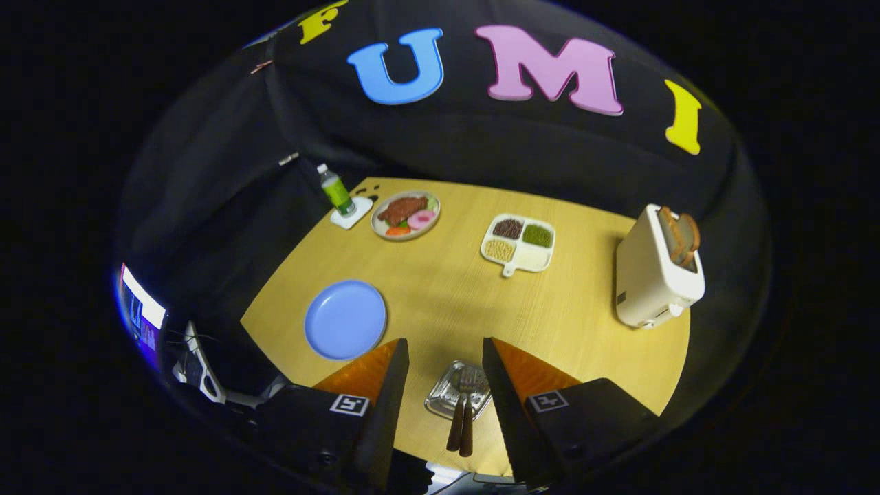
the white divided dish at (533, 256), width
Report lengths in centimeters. 16.2 cm.
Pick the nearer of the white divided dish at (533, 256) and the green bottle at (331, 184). The white divided dish.
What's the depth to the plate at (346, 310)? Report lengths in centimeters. 45.1 cm.
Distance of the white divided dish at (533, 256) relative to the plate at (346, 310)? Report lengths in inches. 16.8 in.
